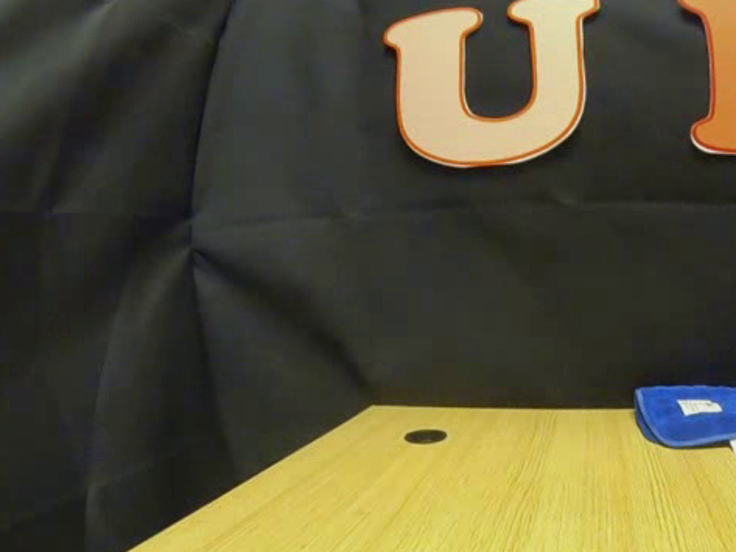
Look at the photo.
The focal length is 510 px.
How far is the spot at (282, 378) from where the picture was taken, in centimetres? No need to be exact. 77
How far is the spot at (378, 81) from me, looking through this camera, in centimetres? No need to be exact. 75
Distance of the spot at (464, 272) from the lens, in centimetres? No need to be exact. 70
Report the depth value at the spot at (301, 300). I need it in centimetres. No need to be exact. 76
how about the spot at (175, 112), is it farther than 40 centimetres from the camera Yes.
